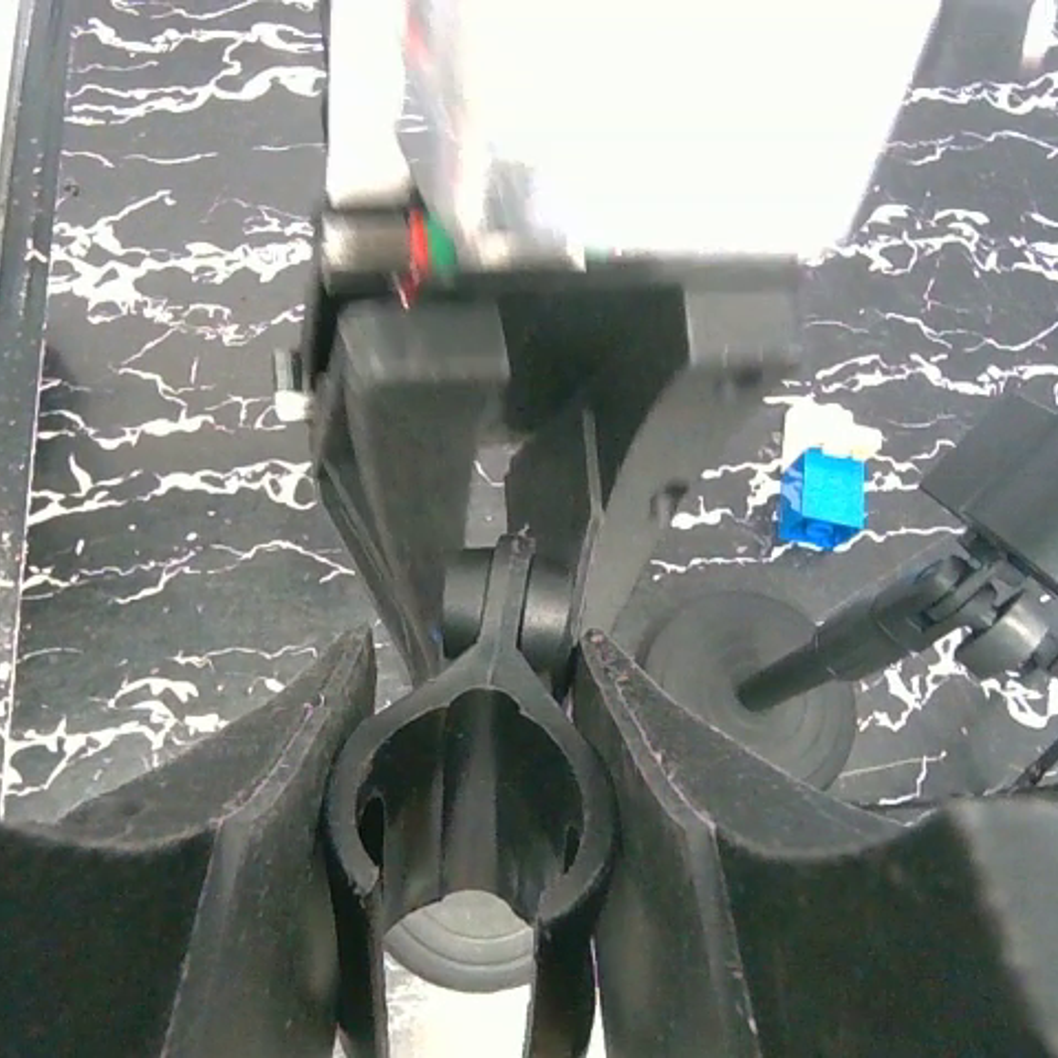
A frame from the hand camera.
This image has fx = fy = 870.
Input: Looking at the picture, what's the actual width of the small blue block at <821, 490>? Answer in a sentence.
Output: For the small blue block at <821, 490>, the width is 1.5in.
